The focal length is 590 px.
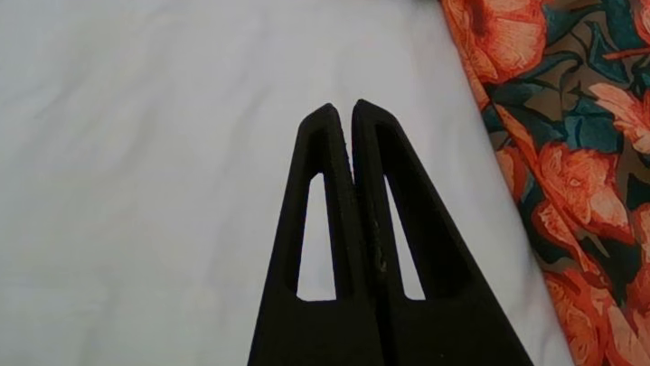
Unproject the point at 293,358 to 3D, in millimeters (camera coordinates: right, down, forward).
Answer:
(-4, 23, 80)

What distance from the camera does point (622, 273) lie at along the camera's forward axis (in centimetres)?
34.7

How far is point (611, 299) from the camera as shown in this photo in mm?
339

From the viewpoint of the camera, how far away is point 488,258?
349 millimetres

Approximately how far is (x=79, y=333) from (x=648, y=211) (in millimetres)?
338

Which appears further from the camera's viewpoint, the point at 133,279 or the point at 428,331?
the point at 133,279

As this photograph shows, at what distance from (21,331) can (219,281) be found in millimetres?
113

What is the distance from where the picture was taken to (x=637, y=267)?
0.348 meters

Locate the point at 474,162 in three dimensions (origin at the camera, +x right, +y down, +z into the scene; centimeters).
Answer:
(9.3, -1.4, 37.2)

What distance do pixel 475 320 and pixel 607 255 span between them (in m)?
0.301

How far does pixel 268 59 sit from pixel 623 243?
25.0cm

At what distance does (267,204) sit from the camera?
0.358 metres

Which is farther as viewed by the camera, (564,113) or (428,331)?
(564,113)

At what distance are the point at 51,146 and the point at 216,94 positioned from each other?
4.35 inches

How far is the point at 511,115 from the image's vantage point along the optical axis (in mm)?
368

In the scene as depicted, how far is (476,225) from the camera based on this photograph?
1.167ft

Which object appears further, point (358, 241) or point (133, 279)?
point (133, 279)

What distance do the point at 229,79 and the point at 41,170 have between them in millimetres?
134

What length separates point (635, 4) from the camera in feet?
1.408

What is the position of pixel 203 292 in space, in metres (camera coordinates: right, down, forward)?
(-0.070, 0.062, 0.336)

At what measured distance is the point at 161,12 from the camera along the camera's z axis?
414 mm
